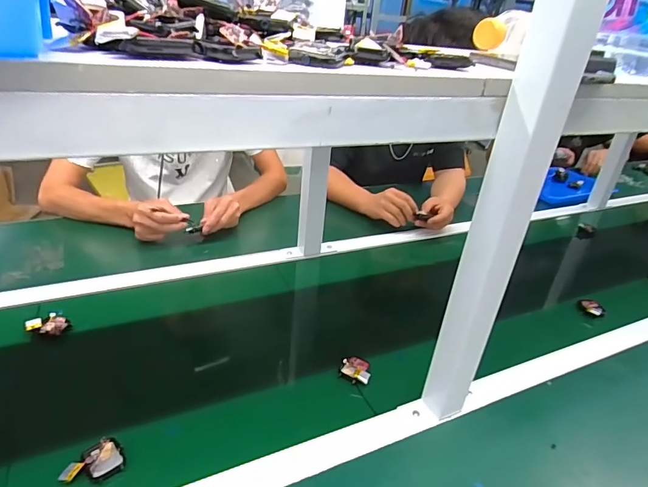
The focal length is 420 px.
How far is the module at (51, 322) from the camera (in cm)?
63.5
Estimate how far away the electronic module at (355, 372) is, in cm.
61.6
